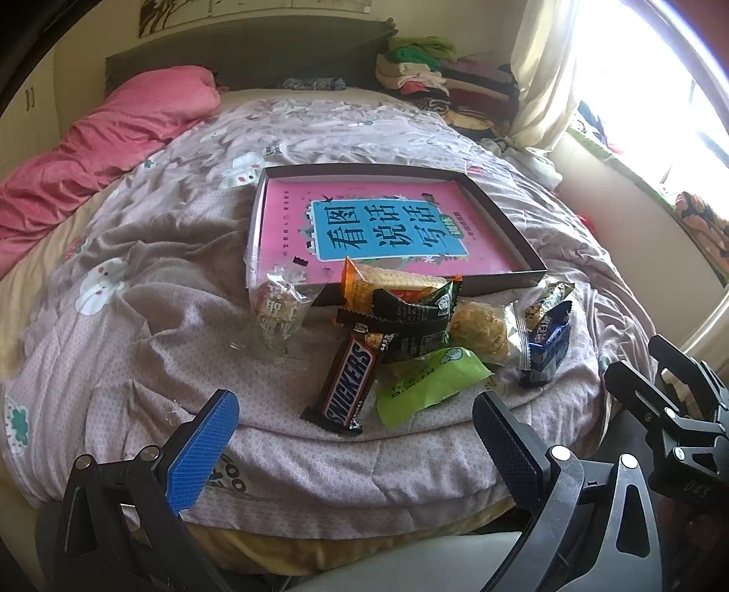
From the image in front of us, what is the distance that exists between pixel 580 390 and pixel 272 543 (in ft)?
0.964

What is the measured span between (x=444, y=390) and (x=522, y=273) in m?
0.162

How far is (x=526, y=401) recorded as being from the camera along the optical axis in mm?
195

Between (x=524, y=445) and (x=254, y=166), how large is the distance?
1.565ft

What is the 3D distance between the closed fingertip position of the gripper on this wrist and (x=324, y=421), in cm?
5.9

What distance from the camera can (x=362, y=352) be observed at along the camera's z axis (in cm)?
16.9

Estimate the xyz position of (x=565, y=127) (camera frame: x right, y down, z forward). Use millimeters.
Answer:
(1186, -1057, 1013)

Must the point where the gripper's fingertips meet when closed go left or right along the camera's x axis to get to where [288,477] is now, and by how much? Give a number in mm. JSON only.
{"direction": "left", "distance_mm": 41}

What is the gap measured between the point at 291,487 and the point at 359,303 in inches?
5.04

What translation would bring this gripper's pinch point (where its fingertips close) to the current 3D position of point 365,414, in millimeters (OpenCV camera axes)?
(5, 35, 52)

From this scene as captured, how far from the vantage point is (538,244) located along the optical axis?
345 mm

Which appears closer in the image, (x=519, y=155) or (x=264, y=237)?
(x=264, y=237)

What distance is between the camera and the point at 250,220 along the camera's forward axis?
0.275 metres

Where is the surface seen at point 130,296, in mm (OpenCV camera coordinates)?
(-225, -15, 209)

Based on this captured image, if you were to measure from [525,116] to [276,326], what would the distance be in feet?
6.384

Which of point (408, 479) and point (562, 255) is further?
point (562, 255)

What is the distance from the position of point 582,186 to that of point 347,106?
1.502 meters

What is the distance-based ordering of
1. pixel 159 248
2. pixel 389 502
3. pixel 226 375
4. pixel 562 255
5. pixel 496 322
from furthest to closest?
pixel 562 255, pixel 159 248, pixel 496 322, pixel 226 375, pixel 389 502

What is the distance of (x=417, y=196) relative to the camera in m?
0.368

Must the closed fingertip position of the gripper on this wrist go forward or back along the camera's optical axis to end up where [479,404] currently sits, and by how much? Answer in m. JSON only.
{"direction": "back", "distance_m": 0.035}

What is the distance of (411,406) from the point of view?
168 millimetres

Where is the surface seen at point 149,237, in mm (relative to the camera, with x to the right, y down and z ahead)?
(-232, -82, 242)

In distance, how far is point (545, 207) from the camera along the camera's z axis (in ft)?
1.461

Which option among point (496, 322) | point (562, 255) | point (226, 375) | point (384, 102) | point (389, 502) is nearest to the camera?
point (389, 502)

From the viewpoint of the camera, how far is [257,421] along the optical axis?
0.528 ft

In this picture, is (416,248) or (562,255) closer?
(416,248)

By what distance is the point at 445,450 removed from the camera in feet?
0.560
